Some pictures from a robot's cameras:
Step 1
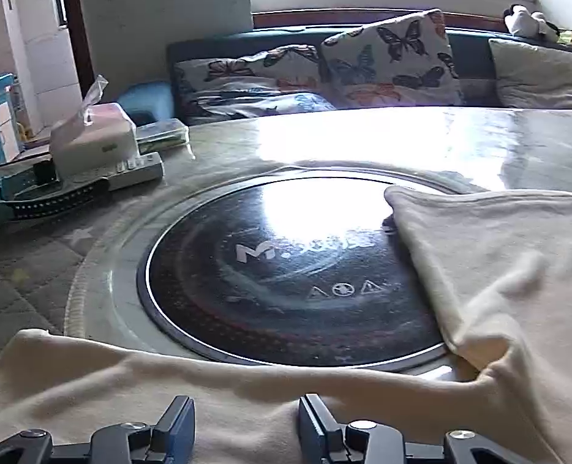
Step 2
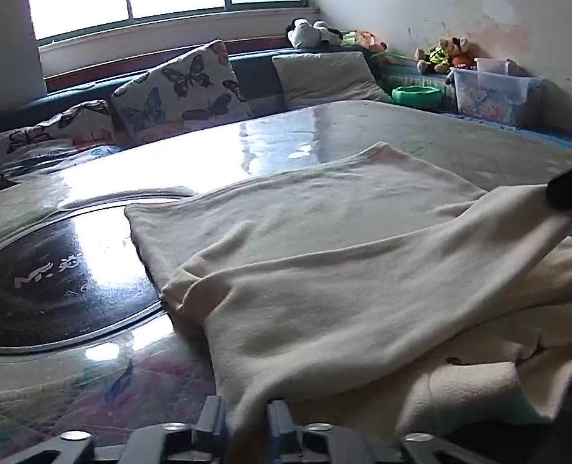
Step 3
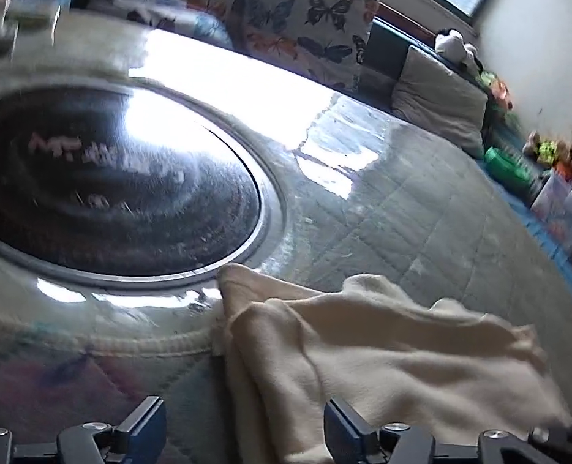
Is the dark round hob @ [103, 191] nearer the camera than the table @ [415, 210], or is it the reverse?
The dark round hob
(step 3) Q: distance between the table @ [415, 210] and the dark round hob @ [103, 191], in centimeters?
31.5 cm
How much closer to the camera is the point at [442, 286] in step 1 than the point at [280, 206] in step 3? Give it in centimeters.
10.7 cm
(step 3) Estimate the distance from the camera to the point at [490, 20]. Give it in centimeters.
284.0 cm
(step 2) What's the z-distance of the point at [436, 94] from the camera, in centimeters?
223.8 cm
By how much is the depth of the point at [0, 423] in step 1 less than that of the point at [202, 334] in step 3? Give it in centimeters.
6.0 cm
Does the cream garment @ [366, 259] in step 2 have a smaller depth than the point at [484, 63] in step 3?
Yes
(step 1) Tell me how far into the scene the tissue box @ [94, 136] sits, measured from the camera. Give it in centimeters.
40.9 cm
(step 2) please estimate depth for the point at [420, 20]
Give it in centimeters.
249.2 cm
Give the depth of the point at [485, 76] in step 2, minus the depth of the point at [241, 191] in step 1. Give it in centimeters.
159.9 cm
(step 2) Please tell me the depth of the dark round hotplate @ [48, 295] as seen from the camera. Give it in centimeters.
29.1 cm
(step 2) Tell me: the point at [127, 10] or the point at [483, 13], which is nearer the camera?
The point at [483, 13]
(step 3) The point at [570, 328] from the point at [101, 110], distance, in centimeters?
54.9 cm
